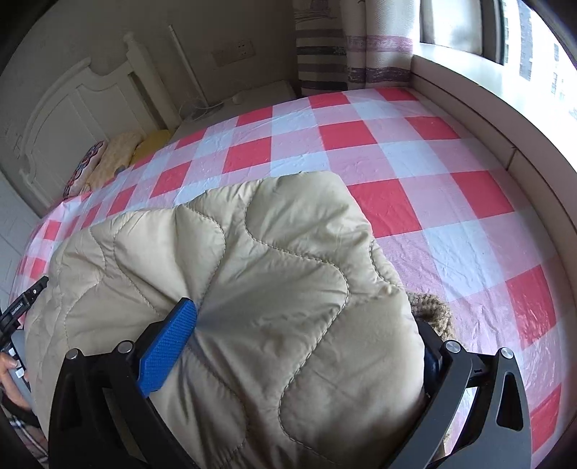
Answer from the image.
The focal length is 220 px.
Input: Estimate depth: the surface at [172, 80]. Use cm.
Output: 71.5 cm
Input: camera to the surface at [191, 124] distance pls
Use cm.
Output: 76.4 cm
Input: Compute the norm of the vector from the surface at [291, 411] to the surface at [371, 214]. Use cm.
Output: 13.8 cm
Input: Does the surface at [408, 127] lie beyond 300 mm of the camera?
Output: no
